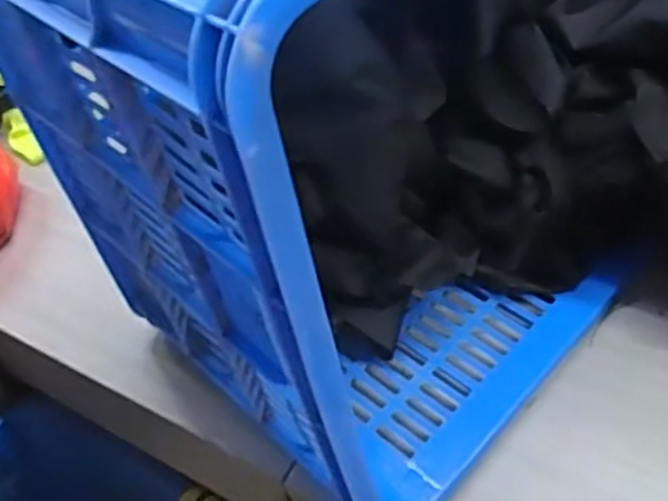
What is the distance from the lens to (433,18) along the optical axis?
578 mm

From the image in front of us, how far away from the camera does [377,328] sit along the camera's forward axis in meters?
0.598

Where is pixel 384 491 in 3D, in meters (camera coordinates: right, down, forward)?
(0.038, 0.164, 0.535)

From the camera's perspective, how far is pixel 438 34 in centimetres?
58.2

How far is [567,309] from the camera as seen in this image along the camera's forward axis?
0.604m

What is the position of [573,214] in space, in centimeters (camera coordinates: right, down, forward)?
(19.4, -3.0, 58.4)

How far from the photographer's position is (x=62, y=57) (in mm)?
420

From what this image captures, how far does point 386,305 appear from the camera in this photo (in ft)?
1.972

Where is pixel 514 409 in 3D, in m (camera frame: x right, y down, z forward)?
(0.138, 0.117, 0.560)

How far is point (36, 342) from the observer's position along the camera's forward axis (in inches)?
27.73

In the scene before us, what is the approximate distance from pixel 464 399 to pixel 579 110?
0.256 metres

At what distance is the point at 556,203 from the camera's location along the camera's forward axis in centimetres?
58.1

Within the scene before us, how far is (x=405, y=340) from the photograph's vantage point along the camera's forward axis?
0.621 metres
